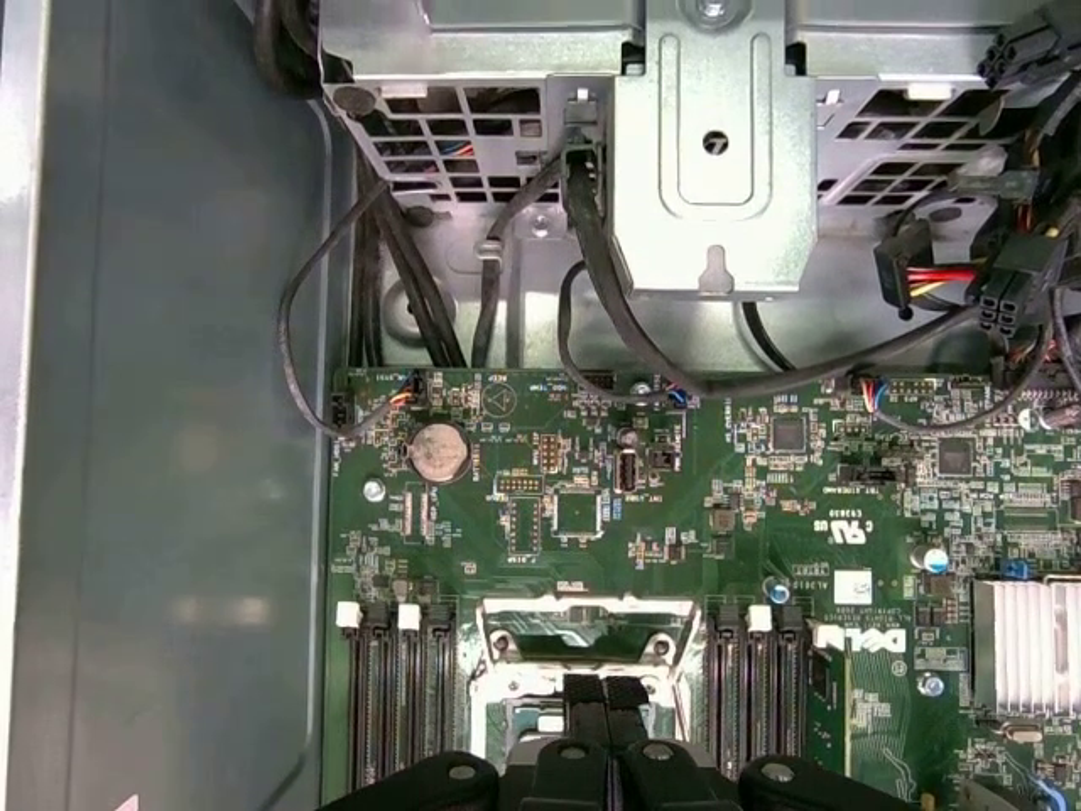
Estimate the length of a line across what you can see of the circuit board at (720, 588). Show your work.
Physical size ≈ 22.6 cm
Opposite edges: (328, 584), (971, 591)
Apparent size = √((971 - 328)² + (591 - 584)²) = 643 px
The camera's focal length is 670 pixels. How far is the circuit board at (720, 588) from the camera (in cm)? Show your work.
Distance from the camera = focal length × physical size / apparent size = 670 × 22.6 / 643 = 23.5 cm
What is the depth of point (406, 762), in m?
0.230
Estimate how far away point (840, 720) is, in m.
0.200
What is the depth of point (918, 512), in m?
0.231
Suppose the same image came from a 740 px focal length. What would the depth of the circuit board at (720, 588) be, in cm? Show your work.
Distance from the camera = focal length × physical size / apparent size = 740 × 22.6 / 643 = 26.0 cm
